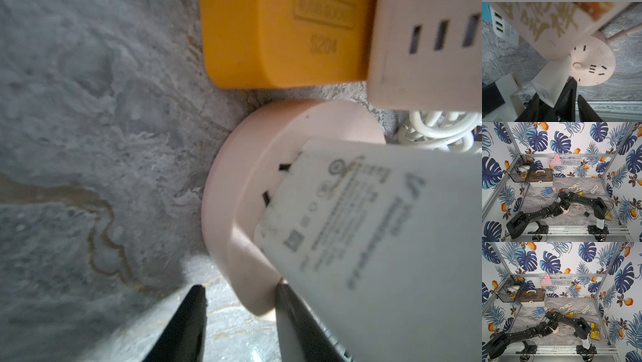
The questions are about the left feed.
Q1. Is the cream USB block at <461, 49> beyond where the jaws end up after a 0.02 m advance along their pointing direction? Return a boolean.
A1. False

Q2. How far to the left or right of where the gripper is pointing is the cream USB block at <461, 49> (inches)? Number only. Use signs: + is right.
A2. 2.5

